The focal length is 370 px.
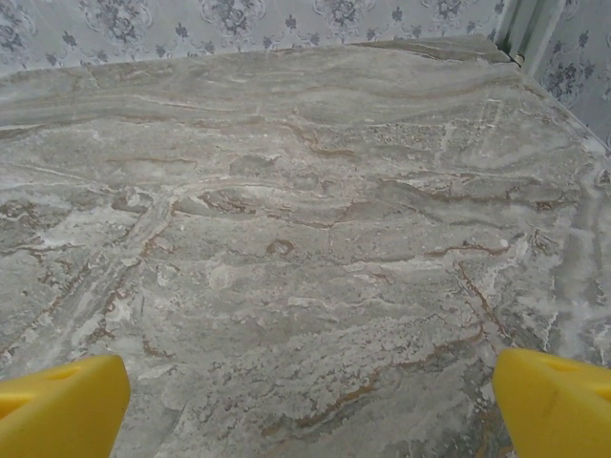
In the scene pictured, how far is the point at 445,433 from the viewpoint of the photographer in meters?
0.14

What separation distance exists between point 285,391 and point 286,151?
167 mm

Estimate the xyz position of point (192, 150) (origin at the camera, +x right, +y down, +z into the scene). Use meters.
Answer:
(-0.084, -0.058, 0.272)

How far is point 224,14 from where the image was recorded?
1.261 feet

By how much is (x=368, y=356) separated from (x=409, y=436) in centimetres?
3.5

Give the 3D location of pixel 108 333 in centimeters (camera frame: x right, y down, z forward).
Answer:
(-9.5, 5.0, 17.7)

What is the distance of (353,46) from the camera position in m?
0.38

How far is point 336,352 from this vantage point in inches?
6.57

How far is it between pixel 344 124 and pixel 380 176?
0.07 metres

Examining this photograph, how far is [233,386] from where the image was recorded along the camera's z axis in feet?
0.52

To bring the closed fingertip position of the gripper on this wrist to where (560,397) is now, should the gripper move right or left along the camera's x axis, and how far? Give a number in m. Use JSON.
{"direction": "right", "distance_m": 0.048}

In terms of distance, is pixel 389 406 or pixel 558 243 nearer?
pixel 389 406

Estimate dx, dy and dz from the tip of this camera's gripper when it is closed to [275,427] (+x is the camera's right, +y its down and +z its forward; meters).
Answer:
(-0.014, 0.043, 0.054)

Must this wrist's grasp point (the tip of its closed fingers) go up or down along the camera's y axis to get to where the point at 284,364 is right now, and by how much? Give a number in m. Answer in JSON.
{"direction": "down", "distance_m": 0.024}

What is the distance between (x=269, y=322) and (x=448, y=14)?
0.40 meters

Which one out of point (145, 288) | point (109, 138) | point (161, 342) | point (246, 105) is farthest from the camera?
point (246, 105)

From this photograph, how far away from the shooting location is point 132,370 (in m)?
0.16

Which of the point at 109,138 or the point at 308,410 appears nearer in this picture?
the point at 308,410

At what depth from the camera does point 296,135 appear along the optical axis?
11.01 inches

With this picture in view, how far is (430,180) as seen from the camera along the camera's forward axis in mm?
242

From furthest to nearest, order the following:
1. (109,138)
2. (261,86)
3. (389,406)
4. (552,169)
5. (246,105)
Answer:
1. (261,86)
2. (246,105)
3. (109,138)
4. (552,169)
5. (389,406)

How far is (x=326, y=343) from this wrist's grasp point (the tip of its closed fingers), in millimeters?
79

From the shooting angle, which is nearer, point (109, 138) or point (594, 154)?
point (594, 154)

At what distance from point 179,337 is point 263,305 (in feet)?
0.14

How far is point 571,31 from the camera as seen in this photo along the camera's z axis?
0.37 metres

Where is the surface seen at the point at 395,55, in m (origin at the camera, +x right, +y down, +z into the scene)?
(0.088, -0.172, 0.367)

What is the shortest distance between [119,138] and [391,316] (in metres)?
0.24
